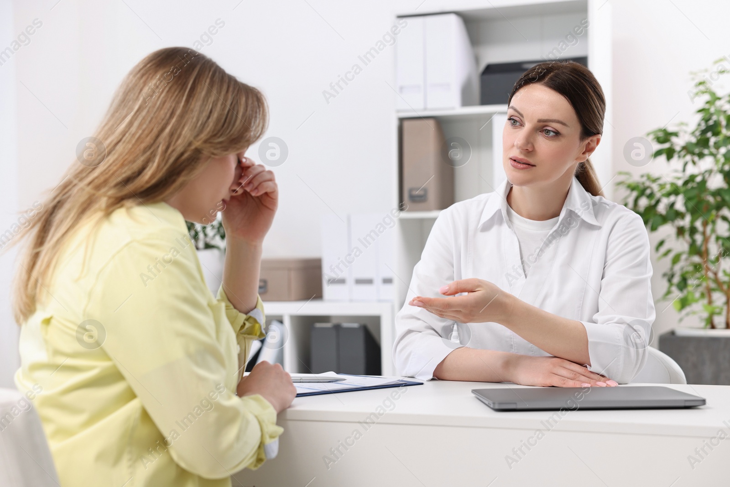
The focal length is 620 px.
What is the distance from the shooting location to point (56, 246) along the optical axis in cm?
79

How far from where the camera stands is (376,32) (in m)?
3.00

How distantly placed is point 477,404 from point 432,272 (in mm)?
545

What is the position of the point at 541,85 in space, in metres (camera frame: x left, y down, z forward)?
(-0.40, -0.36, 1.39)

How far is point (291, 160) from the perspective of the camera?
3119mm

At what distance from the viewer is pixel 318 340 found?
266 cm

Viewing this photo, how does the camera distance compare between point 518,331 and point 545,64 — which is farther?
point 545,64

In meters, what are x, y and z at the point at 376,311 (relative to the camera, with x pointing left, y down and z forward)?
(-0.05, 0.29, 2.60)

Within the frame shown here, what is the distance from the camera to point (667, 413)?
85 cm

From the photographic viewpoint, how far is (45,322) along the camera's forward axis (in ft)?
2.51

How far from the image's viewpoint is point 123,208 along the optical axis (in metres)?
0.80

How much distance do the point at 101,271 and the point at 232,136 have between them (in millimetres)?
266

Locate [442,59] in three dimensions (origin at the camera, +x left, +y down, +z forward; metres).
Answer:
(-0.31, -0.74, 2.47)

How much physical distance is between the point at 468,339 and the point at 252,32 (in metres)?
2.32

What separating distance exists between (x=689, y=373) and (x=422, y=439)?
1.82m

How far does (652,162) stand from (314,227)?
1589mm

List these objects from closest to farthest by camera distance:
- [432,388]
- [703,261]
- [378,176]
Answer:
[432,388], [703,261], [378,176]

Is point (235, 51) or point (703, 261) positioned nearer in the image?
point (703, 261)

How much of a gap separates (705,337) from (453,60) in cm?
141

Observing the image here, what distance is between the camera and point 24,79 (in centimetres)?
307

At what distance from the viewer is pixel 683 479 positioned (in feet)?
2.56

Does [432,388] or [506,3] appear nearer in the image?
[432,388]

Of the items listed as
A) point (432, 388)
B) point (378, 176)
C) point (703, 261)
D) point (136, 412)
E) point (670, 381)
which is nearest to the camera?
point (136, 412)
